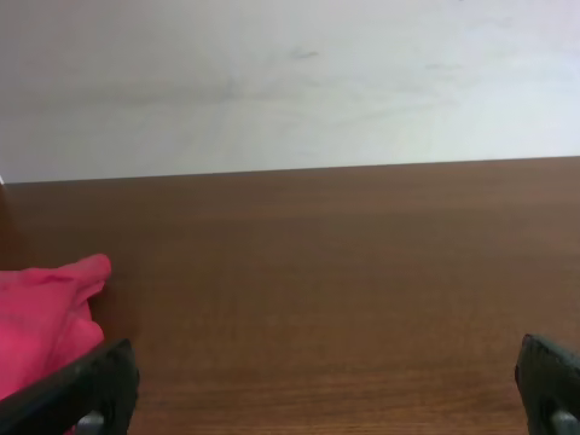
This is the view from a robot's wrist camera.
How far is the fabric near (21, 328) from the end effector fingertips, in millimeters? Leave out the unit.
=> 280
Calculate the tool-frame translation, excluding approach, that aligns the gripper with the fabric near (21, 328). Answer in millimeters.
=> left: 215, down: 115
